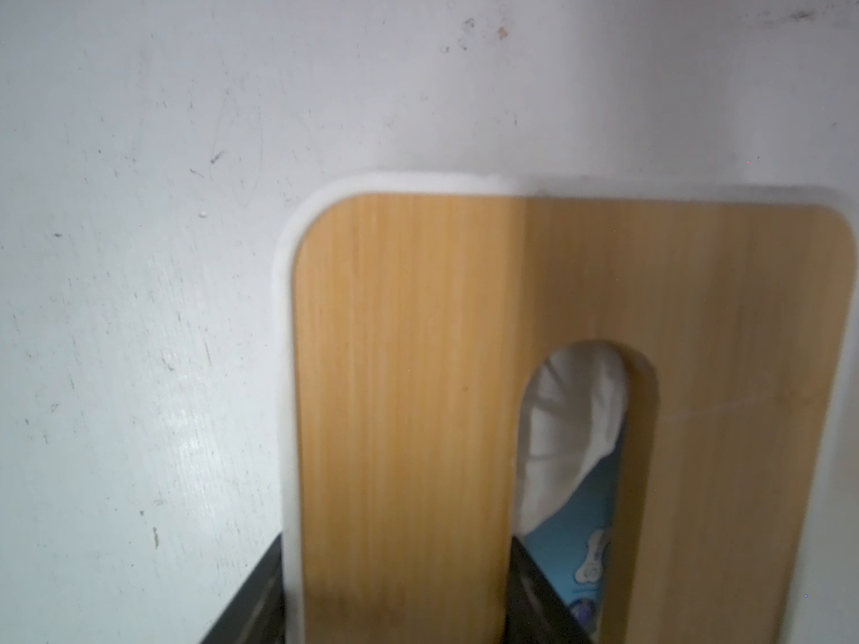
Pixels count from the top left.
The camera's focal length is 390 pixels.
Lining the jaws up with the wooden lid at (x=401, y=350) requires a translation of 0.2 cm to the right and 5.3 cm up.
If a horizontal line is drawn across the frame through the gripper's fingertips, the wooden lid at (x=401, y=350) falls above it.
